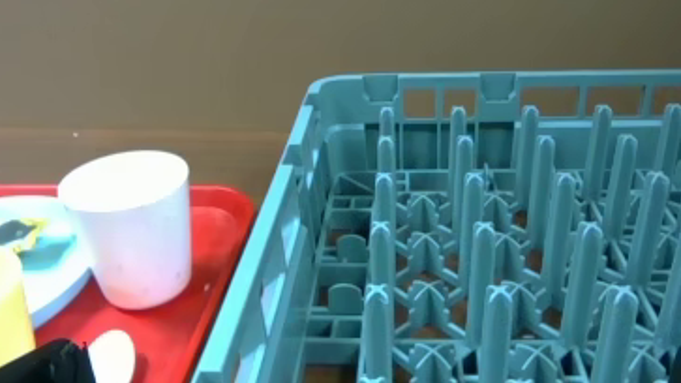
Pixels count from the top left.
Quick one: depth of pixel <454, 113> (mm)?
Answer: approximately 476mm
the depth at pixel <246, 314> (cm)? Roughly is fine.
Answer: approximately 23cm
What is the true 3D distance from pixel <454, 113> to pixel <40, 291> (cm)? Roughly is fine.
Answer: approximately 31cm
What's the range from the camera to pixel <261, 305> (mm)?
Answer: approximately 256mm
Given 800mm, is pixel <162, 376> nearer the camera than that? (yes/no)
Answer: yes
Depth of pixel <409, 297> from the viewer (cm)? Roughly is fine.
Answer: approximately 36cm
